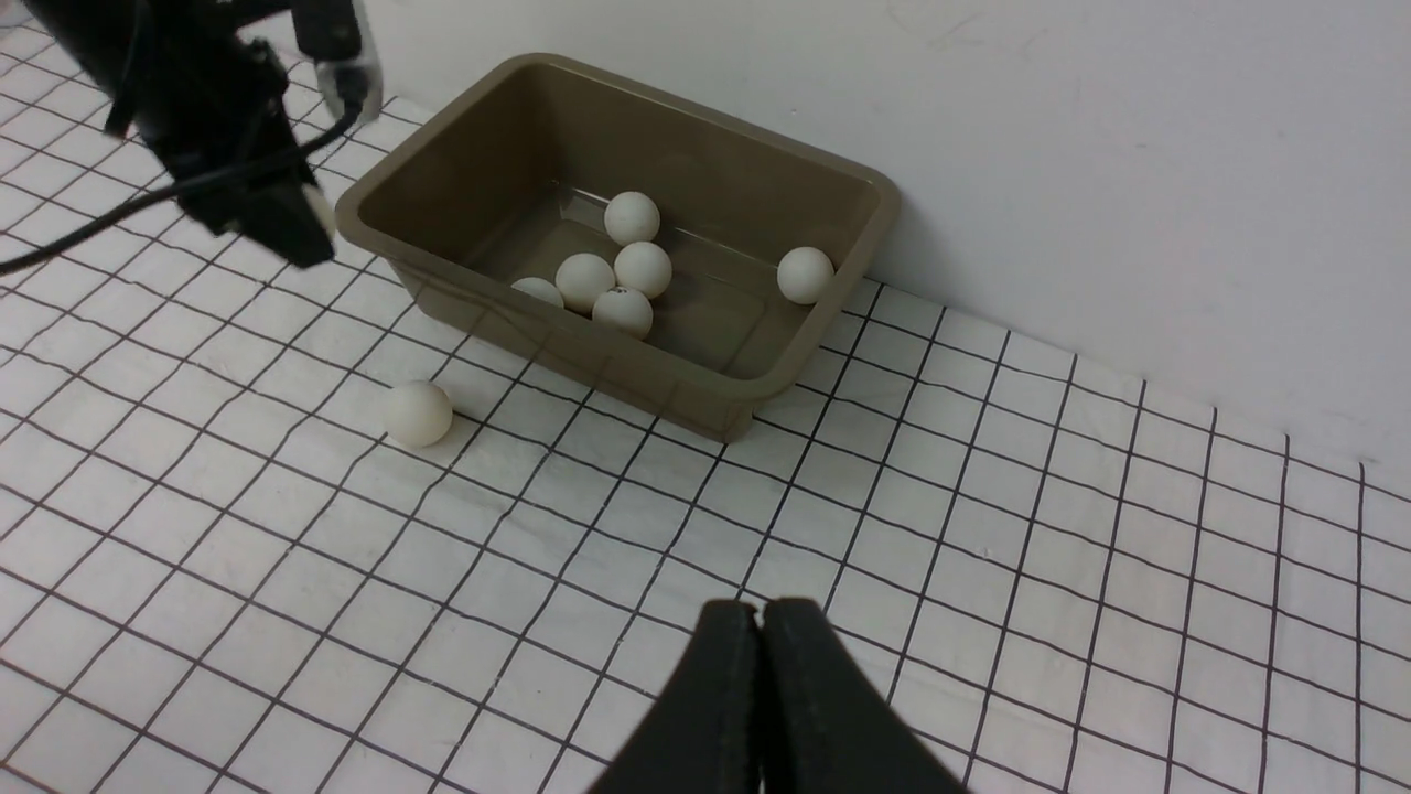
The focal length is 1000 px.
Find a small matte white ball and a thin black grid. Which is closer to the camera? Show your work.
Small matte white ball: at (413, 404), depth ≈ 59.2 cm
Thin black grid: at (992, 378), depth ≈ 68.1 cm
Depths: 59.2 < 68.1
Closer: small matte white ball
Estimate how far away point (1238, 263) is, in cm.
60.0
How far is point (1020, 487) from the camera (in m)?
0.626
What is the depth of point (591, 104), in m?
0.717
